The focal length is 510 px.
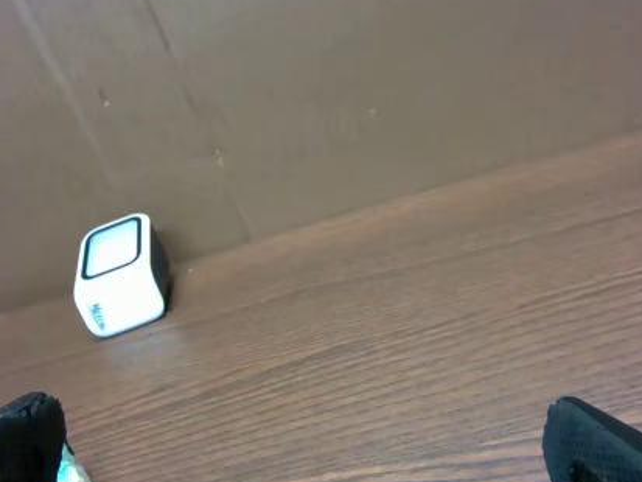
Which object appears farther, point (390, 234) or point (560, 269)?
point (390, 234)

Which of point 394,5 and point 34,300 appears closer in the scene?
point 394,5

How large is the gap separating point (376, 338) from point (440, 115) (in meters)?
0.30

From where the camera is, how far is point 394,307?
0.44 meters

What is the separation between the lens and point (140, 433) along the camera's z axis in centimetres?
39.8

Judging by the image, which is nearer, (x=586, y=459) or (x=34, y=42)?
(x=586, y=459)

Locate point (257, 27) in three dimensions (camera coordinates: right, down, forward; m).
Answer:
(-0.070, -0.234, 0.547)

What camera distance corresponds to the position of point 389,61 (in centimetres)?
55.8

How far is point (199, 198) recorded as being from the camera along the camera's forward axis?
644mm

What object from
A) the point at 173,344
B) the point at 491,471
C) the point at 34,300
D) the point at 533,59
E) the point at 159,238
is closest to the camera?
the point at 491,471

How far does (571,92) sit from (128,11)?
0.50 metres

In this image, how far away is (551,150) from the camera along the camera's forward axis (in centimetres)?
59.5

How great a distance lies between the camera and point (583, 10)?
1.728 feet

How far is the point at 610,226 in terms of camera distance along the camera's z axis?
442 mm

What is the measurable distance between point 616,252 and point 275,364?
0.29 meters

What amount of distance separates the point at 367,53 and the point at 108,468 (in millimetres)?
469

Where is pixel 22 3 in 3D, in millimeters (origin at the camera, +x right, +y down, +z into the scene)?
(-332, -263, 543)

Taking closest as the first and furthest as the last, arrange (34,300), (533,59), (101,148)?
(533,59) → (101,148) → (34,300)

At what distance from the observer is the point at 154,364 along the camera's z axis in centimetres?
47.9

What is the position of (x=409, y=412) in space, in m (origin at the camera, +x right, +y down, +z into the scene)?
(0.058, 0.112, 0.333)

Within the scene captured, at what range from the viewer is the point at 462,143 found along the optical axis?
1.956ft

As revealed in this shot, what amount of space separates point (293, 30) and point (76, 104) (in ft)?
0.90

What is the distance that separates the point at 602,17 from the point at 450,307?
14.28 inches
